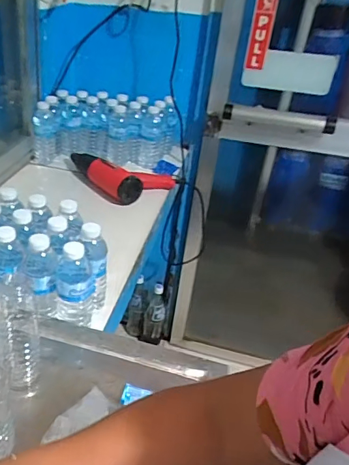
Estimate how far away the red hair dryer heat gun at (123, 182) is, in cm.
119.2
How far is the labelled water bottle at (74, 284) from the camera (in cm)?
69.4
